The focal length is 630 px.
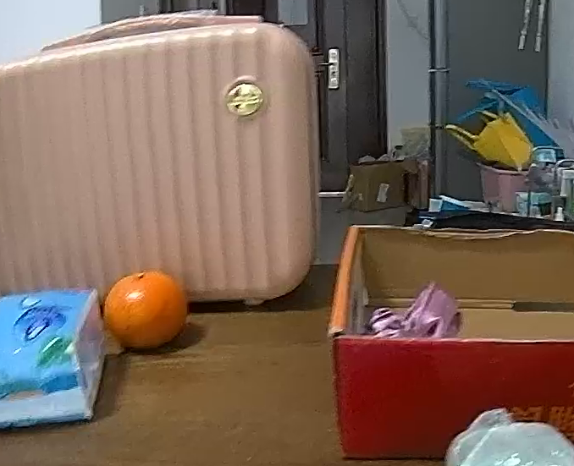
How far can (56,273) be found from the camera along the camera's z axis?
1.747ft

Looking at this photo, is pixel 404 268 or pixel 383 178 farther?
pixel 383 178

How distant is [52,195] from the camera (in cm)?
51.5

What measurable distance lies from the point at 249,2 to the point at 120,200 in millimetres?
4501

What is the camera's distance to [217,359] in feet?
1.455

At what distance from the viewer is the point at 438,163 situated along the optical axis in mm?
3083

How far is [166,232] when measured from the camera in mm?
514

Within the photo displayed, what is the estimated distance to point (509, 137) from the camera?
100.07 inches

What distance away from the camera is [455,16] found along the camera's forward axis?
2834mm

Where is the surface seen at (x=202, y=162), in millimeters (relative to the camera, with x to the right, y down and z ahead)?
(-66, -57, 498)

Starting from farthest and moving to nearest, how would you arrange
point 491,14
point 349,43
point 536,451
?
point 349,43 > point 491,14 > point 536,451

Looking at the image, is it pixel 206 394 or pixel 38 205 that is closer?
pixel 206 394

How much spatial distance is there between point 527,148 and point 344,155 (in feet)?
7.980

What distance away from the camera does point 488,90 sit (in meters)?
2.660

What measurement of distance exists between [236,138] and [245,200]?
5.1 cm

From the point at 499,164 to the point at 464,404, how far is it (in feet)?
8.286

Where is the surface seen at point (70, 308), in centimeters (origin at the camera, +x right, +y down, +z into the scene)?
(-14.4, 4.5, 40.3)

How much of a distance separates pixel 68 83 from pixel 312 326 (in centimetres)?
28.2

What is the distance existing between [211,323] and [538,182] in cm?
190.3

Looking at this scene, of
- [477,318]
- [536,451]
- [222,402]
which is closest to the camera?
[536,451]

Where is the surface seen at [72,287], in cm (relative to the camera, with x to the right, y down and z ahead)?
(-18.8, 4.2, 53.4)

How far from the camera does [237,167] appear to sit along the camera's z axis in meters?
0.495

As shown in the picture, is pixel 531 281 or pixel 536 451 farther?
pixel 531 281
